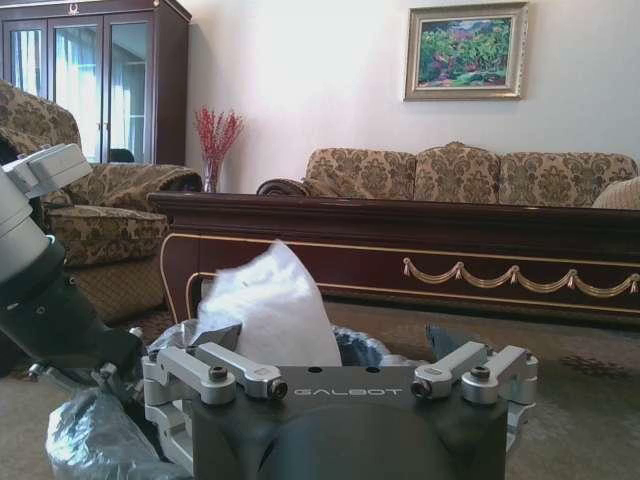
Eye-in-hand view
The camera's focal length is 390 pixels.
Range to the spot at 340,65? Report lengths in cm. ~293.3 cm.
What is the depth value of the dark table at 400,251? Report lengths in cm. ~84.8 cm.
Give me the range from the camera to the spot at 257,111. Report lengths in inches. ~122.2 in.
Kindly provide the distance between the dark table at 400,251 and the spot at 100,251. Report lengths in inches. ~38.0 in.
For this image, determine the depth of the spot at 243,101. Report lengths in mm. ~3127 mm.
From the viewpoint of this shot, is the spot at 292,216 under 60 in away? Yes.
